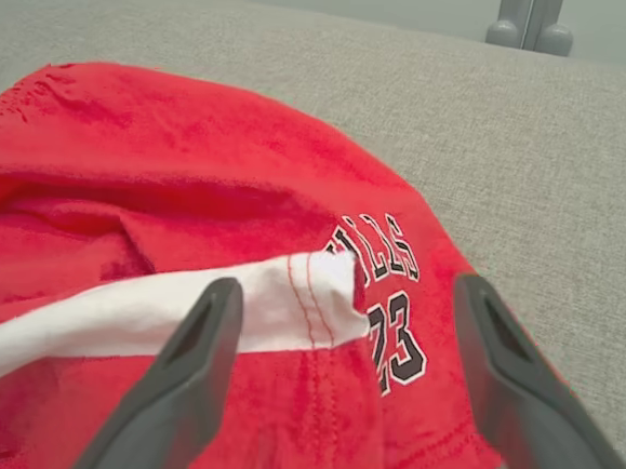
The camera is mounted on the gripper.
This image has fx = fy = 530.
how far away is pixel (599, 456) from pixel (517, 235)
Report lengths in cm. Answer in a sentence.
The Euclidean distance from pixel (517, 235) to pixel (599, 456) measures 16.9cm.
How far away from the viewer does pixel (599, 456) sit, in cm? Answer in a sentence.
Pixel (599, 456) sits 6.8cm from the camera.
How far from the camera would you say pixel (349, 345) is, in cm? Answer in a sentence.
Pixel (349, 345) appears at a camera distance of 14.0cm.
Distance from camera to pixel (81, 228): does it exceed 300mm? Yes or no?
No
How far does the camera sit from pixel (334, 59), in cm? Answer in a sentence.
Pixel (334, 59) is at a depth of 33.6cm.
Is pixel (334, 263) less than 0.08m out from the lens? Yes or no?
No
